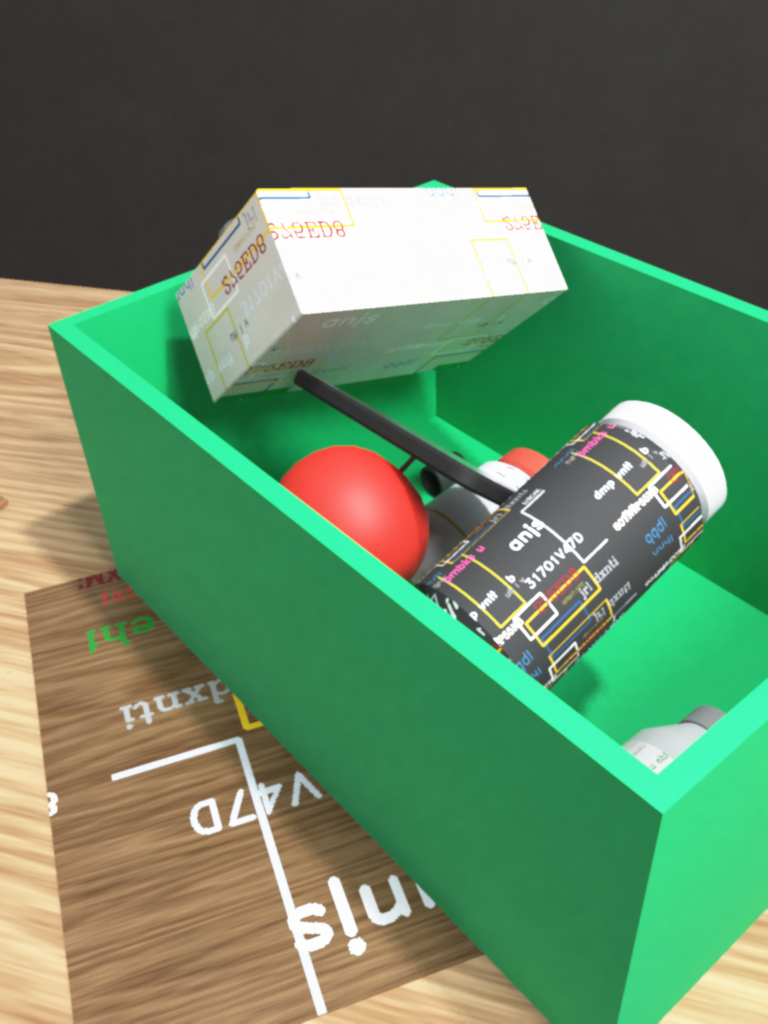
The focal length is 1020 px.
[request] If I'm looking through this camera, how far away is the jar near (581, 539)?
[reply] roughly 37.7cm
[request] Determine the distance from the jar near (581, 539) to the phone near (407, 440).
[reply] roughly 9.4cm
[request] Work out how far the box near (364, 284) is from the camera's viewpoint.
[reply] roughly 46.4cm
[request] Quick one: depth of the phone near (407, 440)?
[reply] roughly 43.3cm
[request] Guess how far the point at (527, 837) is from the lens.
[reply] roughly 34.6cm
